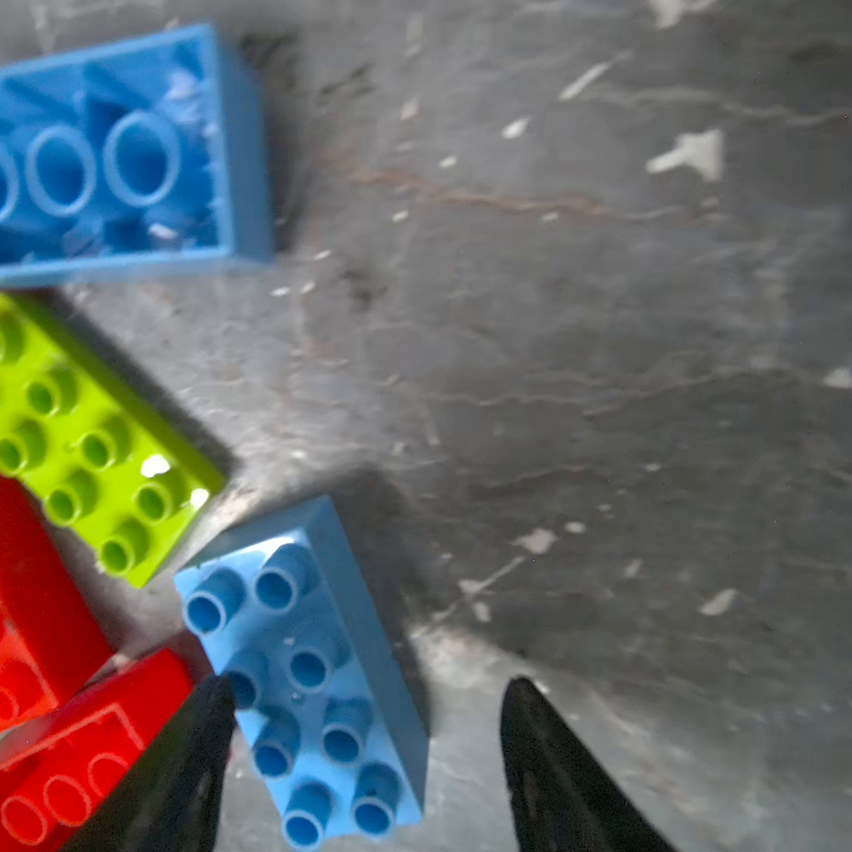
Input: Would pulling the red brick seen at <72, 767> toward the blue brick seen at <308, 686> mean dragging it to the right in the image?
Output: Yes
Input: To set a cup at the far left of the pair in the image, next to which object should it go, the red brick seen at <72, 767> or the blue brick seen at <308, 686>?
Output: The red brick
